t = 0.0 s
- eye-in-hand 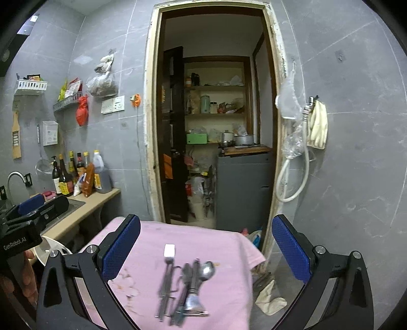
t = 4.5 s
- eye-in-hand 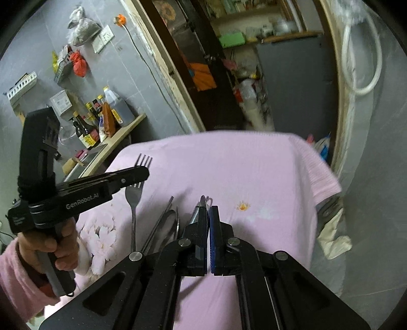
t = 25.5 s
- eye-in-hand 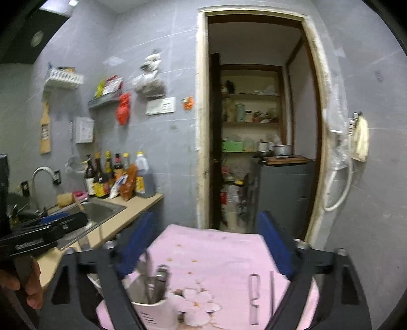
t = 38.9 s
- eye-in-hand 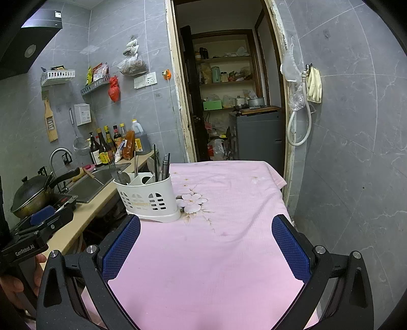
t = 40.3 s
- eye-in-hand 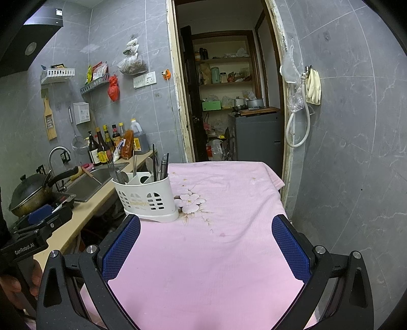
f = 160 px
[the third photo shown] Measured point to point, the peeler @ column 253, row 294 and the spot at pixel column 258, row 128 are 77.5in apart.
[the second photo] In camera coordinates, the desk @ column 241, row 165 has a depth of 8.8in.
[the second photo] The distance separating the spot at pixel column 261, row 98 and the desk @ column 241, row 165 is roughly 54.3in.
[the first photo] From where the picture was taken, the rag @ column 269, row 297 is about 28.5in away.
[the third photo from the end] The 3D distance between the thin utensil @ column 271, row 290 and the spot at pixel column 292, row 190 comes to 38.1in.
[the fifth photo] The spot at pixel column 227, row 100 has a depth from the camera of 80.1in.
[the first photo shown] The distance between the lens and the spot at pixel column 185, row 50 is 63.4in.
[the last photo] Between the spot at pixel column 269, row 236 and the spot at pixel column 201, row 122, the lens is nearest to the spot at pixel column 269, row 236.
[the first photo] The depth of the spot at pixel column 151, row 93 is 28.2in.
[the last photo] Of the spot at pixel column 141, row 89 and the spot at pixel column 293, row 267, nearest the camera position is the spot at pixel column 293, row 267.
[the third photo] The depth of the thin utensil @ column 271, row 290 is 10.2in.
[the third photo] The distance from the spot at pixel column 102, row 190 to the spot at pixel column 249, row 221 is 51.3in.
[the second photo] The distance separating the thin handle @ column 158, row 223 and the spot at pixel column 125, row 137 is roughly 26.0in.
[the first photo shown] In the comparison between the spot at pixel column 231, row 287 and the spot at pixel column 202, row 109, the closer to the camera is the spot at pixel column 231, row 287.
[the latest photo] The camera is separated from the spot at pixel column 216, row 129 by 84.6in.
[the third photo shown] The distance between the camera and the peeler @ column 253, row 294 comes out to 10.1in.
